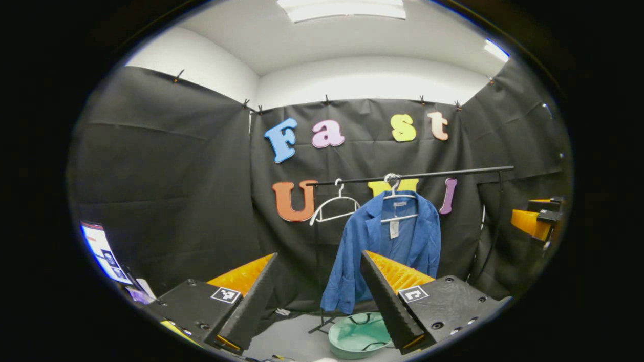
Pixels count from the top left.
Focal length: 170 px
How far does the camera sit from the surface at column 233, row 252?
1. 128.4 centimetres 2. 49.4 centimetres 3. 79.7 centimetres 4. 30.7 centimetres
3

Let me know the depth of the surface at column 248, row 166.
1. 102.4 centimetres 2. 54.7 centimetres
1

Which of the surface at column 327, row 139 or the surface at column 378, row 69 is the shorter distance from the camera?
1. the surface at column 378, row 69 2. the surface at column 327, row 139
2

